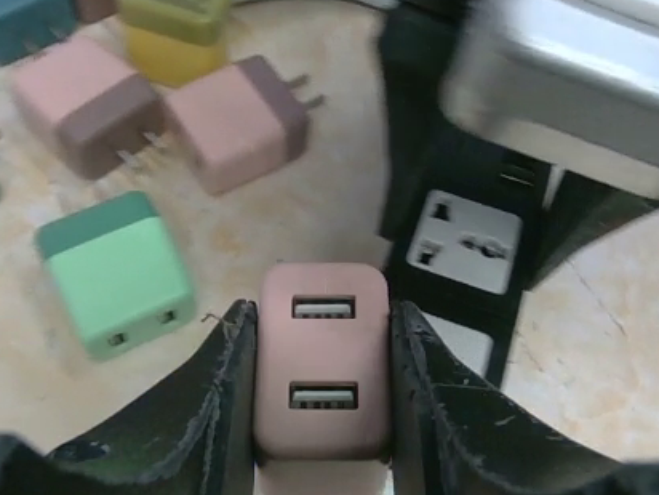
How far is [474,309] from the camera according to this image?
0.23m

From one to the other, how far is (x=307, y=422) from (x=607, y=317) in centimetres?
18.8

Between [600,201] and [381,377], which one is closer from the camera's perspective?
[381,377]

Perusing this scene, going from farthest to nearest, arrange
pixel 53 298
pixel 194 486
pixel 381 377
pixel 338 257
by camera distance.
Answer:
pixel 338 257 → pixel 53 298 → pixel 381 377 → pixel 194 486

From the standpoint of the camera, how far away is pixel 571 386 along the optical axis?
0.842ft

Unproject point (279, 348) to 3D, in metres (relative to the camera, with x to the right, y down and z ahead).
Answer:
(-0.009, 0.019, 0.130)

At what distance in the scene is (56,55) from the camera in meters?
0.27

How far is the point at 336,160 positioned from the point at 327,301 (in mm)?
161

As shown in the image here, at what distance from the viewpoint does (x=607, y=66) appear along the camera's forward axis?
89 mm

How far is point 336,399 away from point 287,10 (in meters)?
0.25

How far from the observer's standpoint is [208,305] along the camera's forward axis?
25.3 cm

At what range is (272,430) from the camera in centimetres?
12.2

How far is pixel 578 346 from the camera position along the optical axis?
265 millimetres

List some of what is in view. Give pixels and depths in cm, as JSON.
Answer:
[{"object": "pink two-USB plug", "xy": [322, 382], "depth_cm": 12.7}, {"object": "strip", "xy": [471, 247], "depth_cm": 24.1}]

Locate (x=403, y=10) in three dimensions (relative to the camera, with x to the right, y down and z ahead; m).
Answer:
(0.016, -0.052, 0.150)

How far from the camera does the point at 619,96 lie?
0.09 m

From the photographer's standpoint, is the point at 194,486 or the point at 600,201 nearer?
the point at 194,486

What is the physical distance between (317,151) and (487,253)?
90 millimetres
